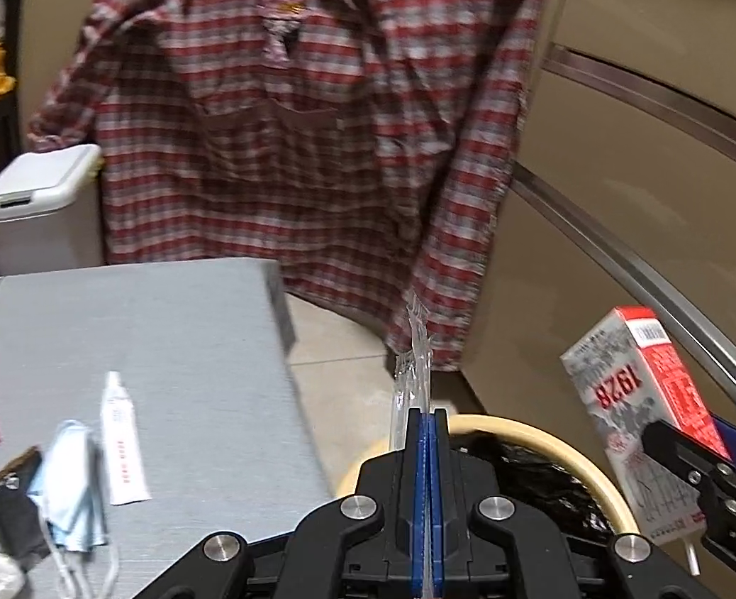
camera to the surface at (x=322, y=310) longer than camera to the surface at (x=602, y=515)? yes
distance camera the surface at (x=118, y=352)
Reply in plain English. Approximately 35.1 centimeters.
how far is it the surface at (x=602, y=515) to the surface at (x=322, y=310)
Reply in plain English. About 70.2 centimeters.
Which is nearer in depth, the surface at (x=474, y=587) or the surface at (x=108, y=515)? Reply in plain English. The closer one is the surface at (x=474, y=587).
Does the surface at (x=490, y=597) lie farther from the camera than the surface at (x=250, y=189)? no
What's the 3D distance the surface at (x=108, y=515) to the surface at (x=490, y=597)? Reply in plain English. Estimated: 28.1 centimeters.
Can you measure the surface at (x=474, y=587) to the surface at (x=118, y=352)? Reply in plain English. Around 38.1 centimeters.
